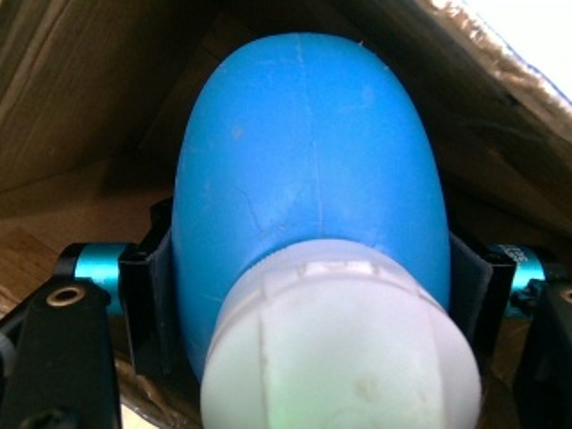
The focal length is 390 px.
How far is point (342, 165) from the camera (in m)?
0.08
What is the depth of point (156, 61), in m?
0.16
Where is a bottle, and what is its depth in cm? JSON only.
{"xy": [326, 344], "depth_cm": 5.4}
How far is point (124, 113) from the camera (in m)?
0.16
